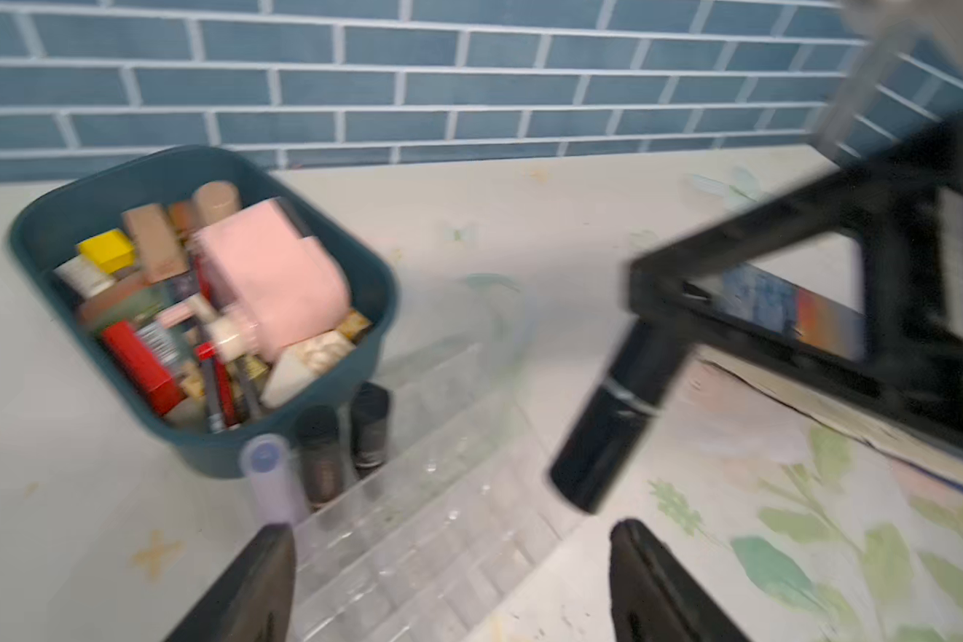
Depth to the dark teal tray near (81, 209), please.
[A] 23.2 in [B] 8.9 in [C] 14.3 in
C
Tell me whether the dark teal tray sits left of the fingers.
[A] No [B] Yes
B
